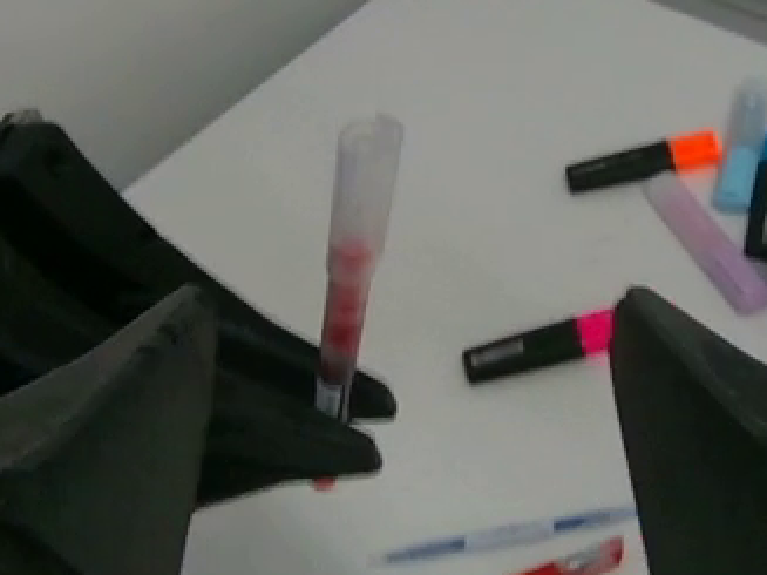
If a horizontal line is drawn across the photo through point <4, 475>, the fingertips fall above it.
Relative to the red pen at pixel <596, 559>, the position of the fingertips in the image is higher.
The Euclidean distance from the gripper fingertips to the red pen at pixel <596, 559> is 383 mm.
